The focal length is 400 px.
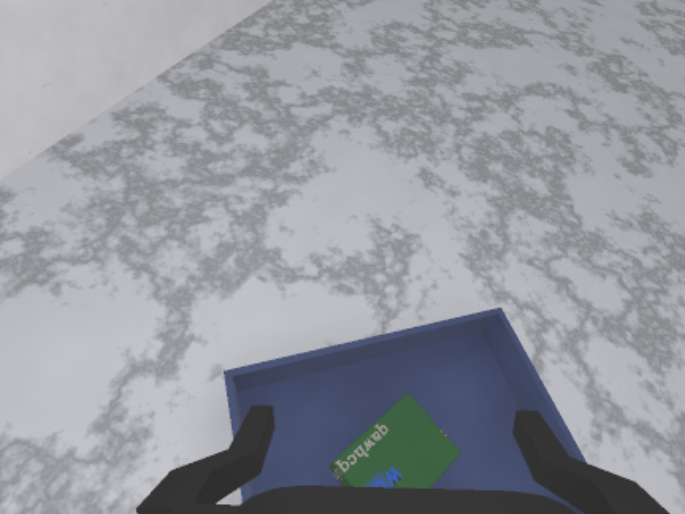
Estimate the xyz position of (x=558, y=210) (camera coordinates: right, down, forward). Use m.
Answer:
(0.226, -0.046, 0.404)

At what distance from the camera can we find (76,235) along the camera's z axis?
1.031 feet

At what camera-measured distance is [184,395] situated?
253 mm

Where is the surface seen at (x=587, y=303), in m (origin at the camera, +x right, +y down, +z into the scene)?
(0.216, 0.043, 0.337)

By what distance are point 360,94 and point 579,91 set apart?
32.4 centimetres

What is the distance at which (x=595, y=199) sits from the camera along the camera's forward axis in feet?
1.387

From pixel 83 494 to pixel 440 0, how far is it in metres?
0.773

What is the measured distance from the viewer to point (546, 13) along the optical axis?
70.2cm

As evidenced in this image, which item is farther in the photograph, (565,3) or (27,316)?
(565,3)

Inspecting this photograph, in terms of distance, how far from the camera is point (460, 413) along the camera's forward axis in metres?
0.264

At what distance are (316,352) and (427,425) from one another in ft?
0.265

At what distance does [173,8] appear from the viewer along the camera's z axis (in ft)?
1.956

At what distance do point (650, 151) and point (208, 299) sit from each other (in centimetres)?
55.2

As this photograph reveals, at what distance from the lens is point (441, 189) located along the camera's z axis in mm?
399

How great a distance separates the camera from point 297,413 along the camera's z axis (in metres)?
0.251

